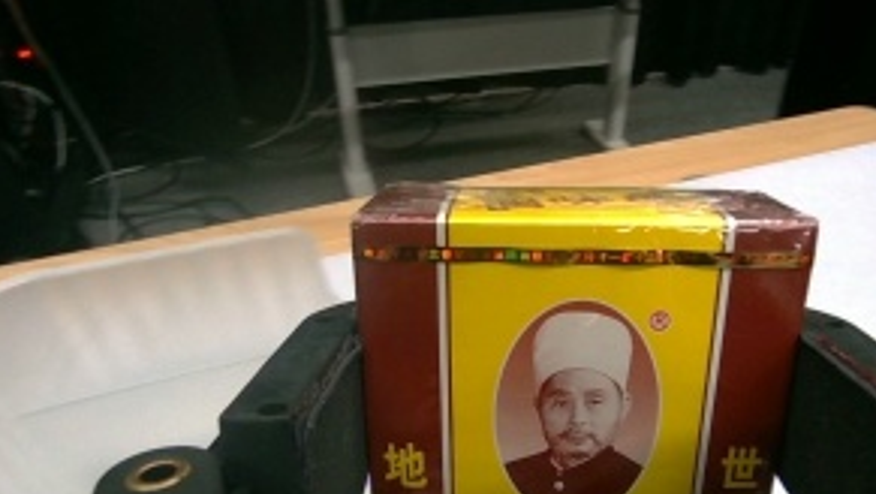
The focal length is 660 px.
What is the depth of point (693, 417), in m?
0.085
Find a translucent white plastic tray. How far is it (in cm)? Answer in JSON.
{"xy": [94, 359], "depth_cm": 26.7}
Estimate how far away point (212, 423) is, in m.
0.258
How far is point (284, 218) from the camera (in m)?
0.465
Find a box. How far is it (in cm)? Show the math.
Position in the image: (582, 314)
Edge pixels: (368, 426), (778, 432)
Size in pixels = √((778 − 368)² + (432 − 426)²) = 410 px
Physical size ≈ 5.4 cm
Distance = focal length × physical size ÷ size in pixels = 660 × 5.4 ÷ 410 = 8.7 cm
